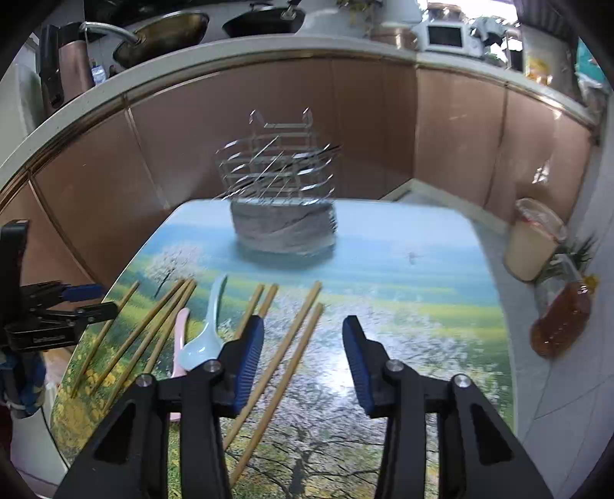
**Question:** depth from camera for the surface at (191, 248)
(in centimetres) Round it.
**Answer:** From where the picture was taken, the surface at (191, 248) is about 36 cm away.

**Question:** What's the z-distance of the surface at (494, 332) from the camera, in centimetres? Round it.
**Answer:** The z-distance from the camera to the surface at (494, 332) is 19 cm.

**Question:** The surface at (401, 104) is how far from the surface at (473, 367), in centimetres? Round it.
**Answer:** distance from the surface at (473, 367) to the surface at (401, 104) is roughly 104 cm

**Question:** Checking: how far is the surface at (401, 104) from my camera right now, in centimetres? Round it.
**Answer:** The surface at (401, 104) is at a depth of 81 cm.

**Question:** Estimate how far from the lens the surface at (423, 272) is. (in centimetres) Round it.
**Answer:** The surface at (423, 272) sits 27 cm from the camera.

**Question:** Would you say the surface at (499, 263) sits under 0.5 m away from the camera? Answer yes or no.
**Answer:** no

